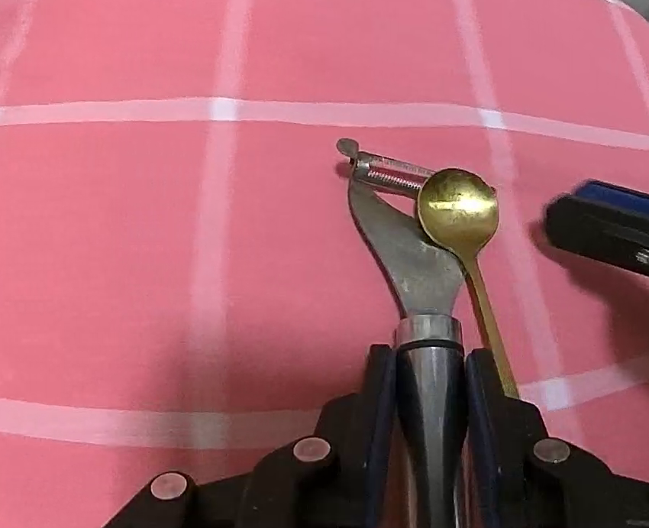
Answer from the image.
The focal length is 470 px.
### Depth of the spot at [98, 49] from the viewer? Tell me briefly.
It's roughly 16.0cm from the lens.

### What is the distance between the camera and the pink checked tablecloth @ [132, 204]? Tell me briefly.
Roughly 14.0cm.

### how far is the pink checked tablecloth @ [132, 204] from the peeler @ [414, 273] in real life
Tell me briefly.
roughly 9.0cm

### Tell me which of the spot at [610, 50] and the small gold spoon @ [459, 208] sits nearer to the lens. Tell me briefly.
Going with the small gold spoon @ [459, 208].

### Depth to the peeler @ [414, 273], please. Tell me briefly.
It's roughly 13.5cm from the lens.

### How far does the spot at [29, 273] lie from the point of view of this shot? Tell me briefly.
Maybe 12.6cm.

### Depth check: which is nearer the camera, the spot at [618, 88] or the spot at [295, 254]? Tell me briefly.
Looks like the spot at [295, 254].

